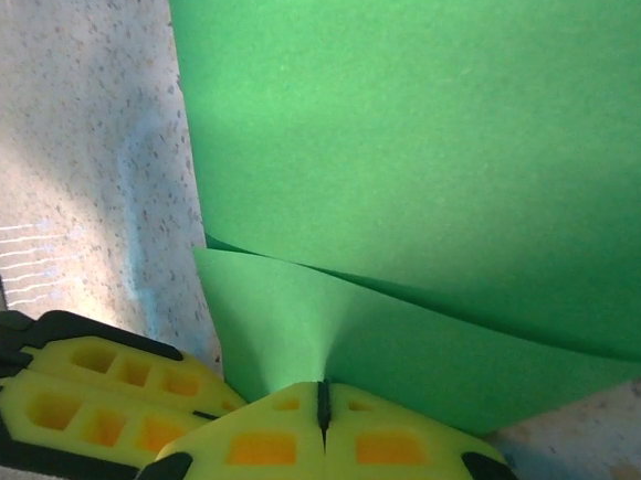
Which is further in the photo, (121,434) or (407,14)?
(121,434)

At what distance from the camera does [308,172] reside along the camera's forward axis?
0.288ft

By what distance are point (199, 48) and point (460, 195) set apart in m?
0.08

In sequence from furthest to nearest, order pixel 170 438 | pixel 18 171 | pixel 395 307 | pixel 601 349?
pixel 18 171
pixel 170 438
pixel 395 307
pixel 601 349

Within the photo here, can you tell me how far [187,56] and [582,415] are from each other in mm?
116

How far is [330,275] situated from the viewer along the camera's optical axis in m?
0.09

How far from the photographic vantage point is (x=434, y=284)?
7.1 cm

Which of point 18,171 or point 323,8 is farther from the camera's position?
point 18,171

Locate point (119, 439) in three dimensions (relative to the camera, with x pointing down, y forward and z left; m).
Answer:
(0.043, 0.091, 0.043)

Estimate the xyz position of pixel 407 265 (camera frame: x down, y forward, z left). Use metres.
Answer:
(0.004, 0.074, -0.015)

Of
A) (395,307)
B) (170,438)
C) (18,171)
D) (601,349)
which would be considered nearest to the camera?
(601,349)

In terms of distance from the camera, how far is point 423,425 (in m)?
0.07

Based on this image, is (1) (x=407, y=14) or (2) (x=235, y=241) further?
(2) (x=235, y=241)

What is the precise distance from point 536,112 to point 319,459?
0.06 metres

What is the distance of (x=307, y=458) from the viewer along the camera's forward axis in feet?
0.20

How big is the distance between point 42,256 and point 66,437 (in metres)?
0.24

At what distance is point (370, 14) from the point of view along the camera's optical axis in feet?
0.23

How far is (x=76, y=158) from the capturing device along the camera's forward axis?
0.639ft

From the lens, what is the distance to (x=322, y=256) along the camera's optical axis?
8.9cm

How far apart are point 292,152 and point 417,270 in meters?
0.04

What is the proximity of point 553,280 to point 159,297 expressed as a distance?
0.13m

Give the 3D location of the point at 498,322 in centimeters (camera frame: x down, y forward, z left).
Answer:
(1.2, 6.4, -2.6)

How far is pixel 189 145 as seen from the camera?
121 millimetres
